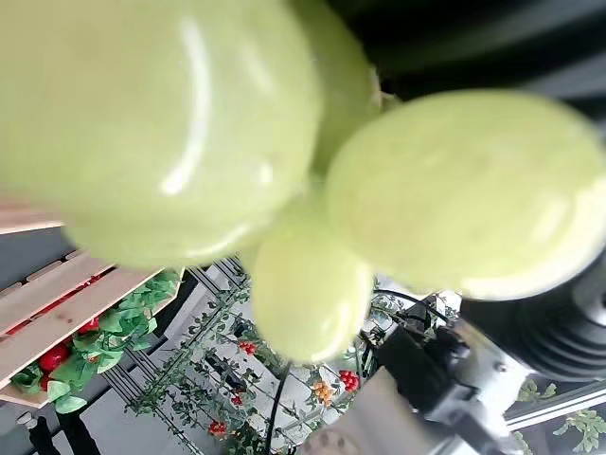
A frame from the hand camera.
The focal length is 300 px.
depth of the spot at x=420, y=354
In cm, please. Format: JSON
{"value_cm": 17.1}
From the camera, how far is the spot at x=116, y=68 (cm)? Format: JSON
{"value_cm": 4.5}
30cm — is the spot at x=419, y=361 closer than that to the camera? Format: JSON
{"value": true}
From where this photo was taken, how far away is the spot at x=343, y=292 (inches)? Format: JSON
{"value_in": 2.8}
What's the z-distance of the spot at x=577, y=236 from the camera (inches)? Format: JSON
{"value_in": 2.0}
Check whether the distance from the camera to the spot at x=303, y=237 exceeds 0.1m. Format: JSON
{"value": false}
